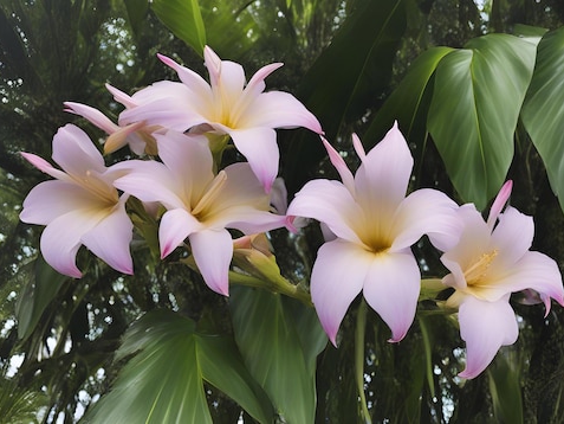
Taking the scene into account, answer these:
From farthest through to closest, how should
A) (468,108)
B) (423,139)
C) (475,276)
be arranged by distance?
(423,139)
(468,108)
(475,276)

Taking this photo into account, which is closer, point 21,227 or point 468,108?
point 468,108

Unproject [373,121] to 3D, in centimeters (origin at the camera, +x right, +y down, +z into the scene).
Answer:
(6, -6, 47)

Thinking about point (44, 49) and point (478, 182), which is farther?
point (44, 49)

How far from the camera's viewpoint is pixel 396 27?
48 centimetres

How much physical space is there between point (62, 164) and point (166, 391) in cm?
12

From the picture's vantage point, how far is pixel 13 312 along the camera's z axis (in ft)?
1.67

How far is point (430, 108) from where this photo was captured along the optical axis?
40cm

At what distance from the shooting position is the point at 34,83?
0.51 metres

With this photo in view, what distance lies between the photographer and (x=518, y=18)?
55cm

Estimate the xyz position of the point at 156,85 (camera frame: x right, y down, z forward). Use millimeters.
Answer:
(-61, -61, 331)

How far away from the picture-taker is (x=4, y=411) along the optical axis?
49 centimetres

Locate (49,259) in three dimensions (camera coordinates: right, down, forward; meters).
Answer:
(-0.10, 0.02, 0.29)

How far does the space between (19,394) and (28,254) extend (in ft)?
0.34

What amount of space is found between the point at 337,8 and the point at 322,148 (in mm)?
124

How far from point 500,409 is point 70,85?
0.39 meters

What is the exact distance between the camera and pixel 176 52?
20.3 inches

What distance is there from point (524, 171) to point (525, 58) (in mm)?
151

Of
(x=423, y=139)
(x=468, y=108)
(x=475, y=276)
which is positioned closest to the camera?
(x=475, y=276)

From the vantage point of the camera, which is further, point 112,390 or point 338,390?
point 338,390

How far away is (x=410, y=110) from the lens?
450 millimetres

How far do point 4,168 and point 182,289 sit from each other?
16 cm

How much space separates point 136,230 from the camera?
34 cm
